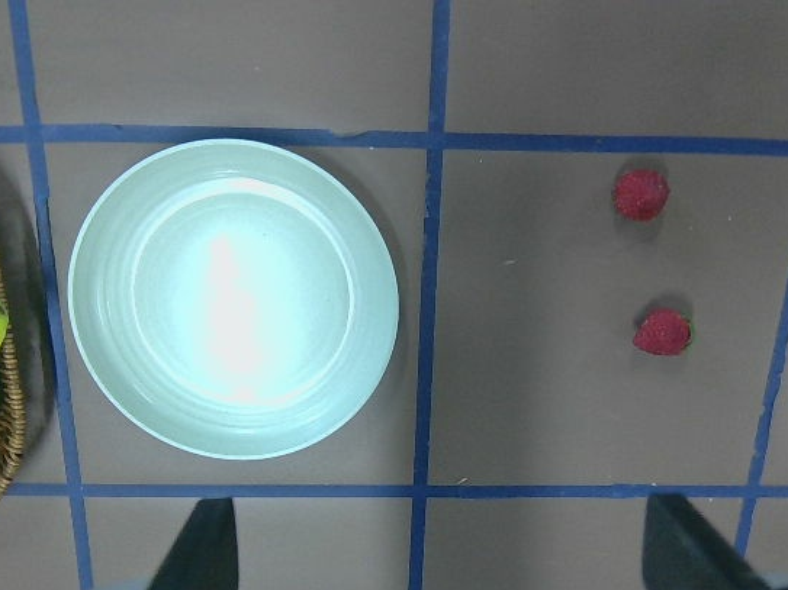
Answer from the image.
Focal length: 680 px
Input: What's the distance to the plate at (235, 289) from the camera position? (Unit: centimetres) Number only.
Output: 42.1
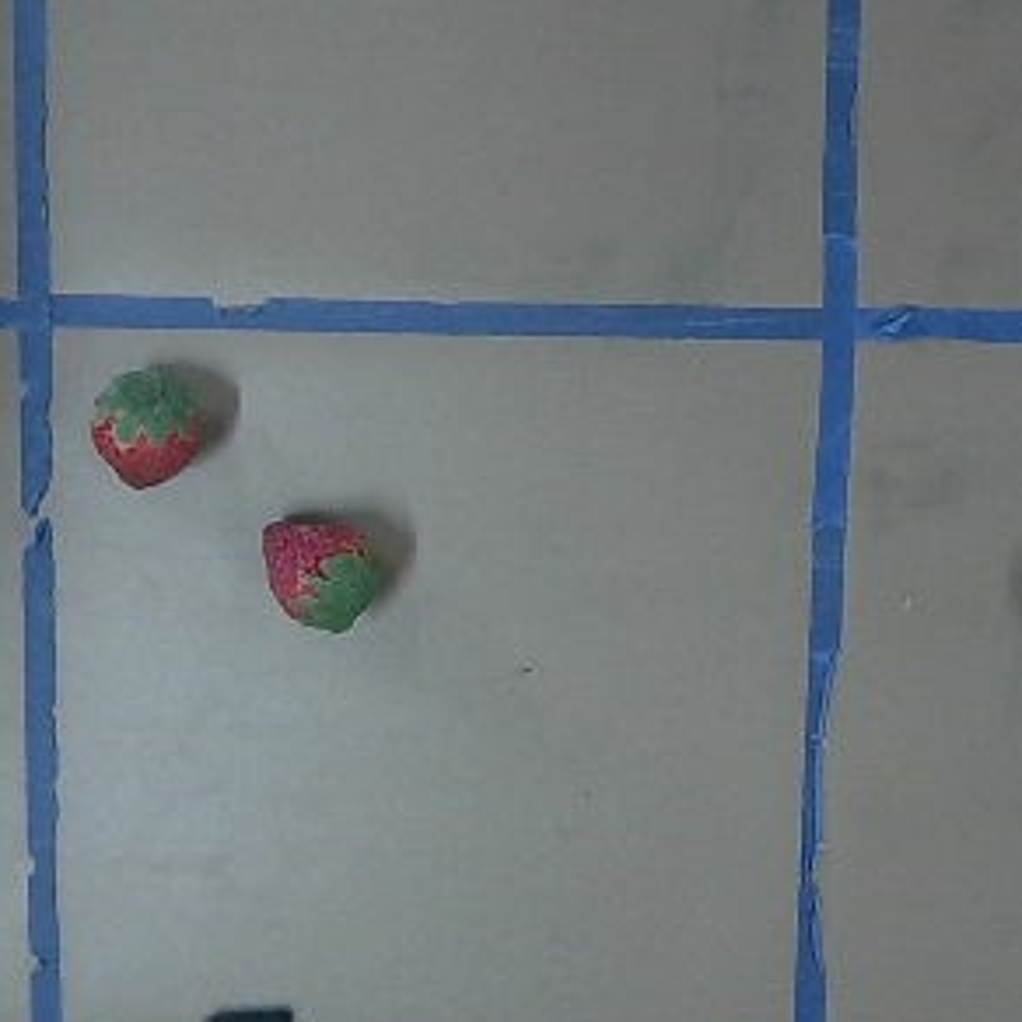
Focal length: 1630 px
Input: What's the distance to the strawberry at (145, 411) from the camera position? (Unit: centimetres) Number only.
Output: 46.7
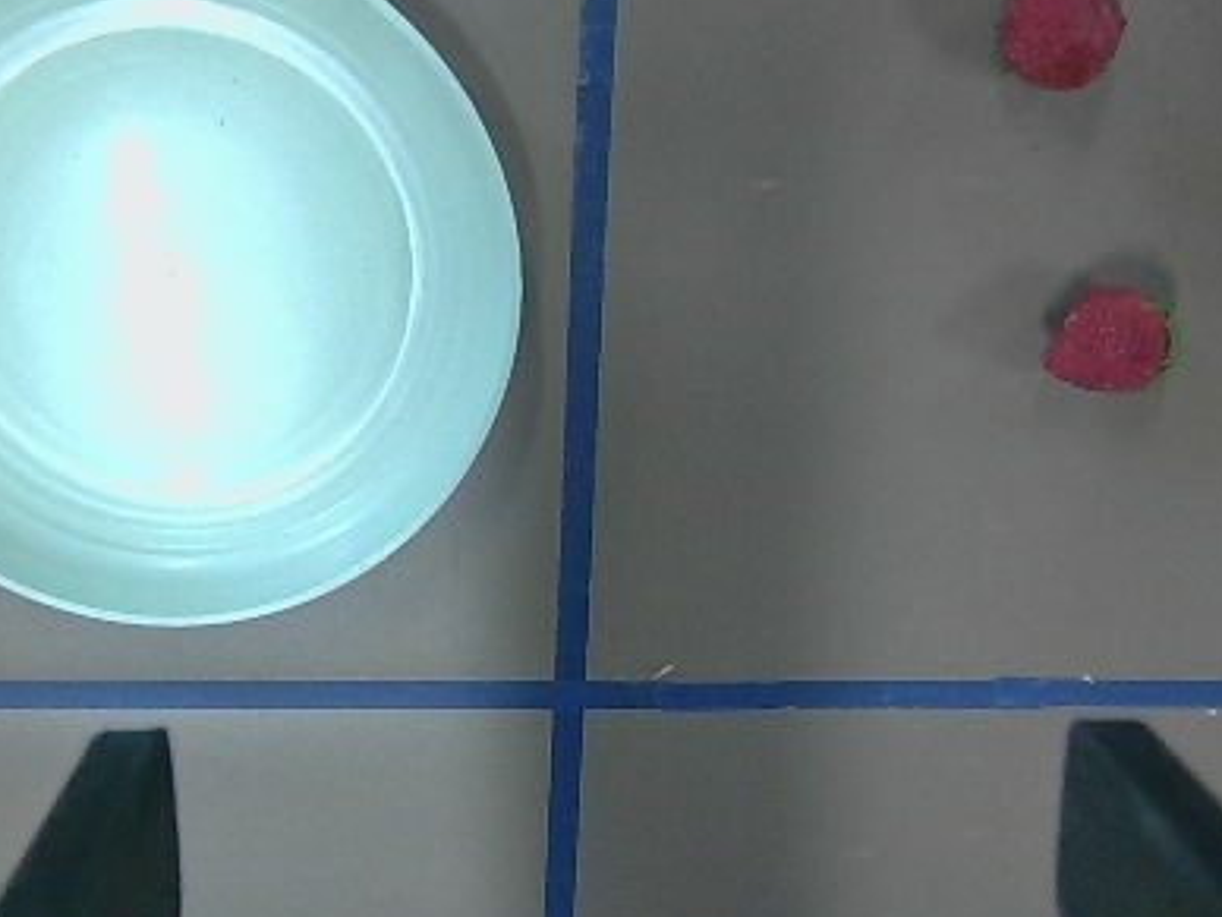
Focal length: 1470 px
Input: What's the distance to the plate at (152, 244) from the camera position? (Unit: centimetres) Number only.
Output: 41.0
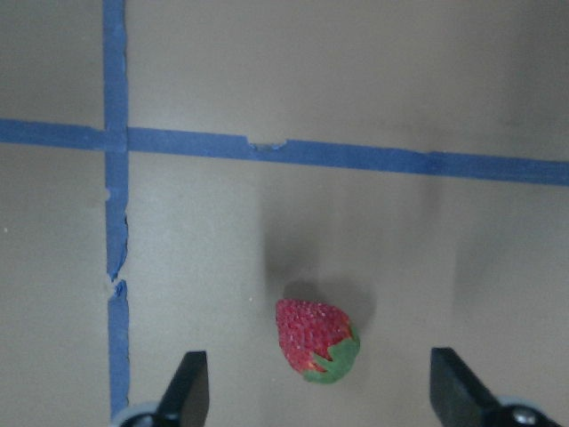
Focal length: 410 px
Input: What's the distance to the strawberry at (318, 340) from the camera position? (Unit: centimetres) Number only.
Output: 16.1
